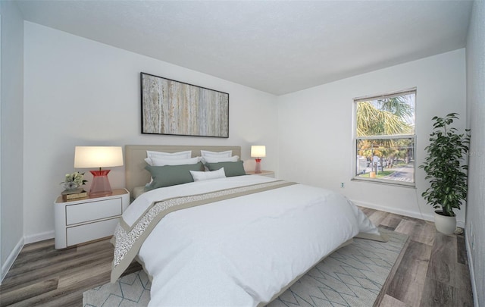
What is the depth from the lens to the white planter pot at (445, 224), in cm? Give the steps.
Edge pixels: (442, 210), (442, 233)
Real size parallel to the image plane ≈ 30.1 cm
Apparent size = 233 - 210 = 23 px
Focal length ≈ 200 px
Distance = focal length * real size / apparent size = 200 * 30.1 / 23 = 261.7 cm
